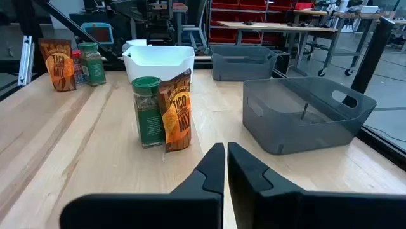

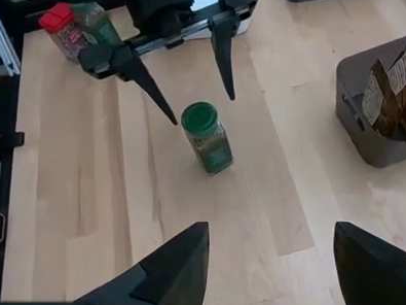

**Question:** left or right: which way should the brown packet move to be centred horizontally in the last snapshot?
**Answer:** left

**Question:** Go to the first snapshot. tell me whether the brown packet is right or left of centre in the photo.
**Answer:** left

